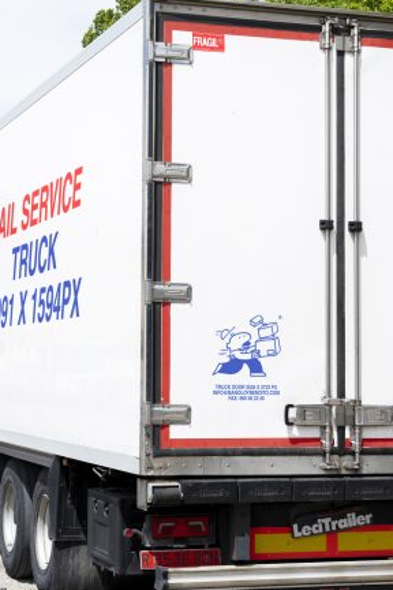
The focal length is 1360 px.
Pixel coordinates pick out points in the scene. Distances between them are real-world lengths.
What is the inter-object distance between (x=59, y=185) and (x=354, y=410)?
279 cm

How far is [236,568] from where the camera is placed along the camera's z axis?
311 inches

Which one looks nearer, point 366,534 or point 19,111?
point 366,534

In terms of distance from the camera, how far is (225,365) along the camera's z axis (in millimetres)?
7907

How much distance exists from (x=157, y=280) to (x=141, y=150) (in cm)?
77

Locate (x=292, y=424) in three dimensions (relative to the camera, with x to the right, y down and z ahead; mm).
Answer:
(562, 753, 7966)

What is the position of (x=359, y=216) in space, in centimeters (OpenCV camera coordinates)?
(98, -47, 816)

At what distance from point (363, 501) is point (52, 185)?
321 cm

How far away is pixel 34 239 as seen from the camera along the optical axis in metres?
10.1

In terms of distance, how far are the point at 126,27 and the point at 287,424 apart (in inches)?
102

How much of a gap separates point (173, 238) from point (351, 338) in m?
1.22

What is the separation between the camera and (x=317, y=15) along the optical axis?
8.17 meters

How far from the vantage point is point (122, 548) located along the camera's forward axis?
8149 millimetres

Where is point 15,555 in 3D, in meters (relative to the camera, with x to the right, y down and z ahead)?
(-1.39, 2.00, 10.54)

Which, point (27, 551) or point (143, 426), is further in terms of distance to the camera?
point (27, 551)

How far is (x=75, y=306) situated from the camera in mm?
8995

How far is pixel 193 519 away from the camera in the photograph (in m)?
8.08

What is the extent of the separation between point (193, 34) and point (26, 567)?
4625 mm

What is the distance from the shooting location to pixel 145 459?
7696 mm

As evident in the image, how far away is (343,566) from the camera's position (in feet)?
26.5

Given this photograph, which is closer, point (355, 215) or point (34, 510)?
point (355, 215)
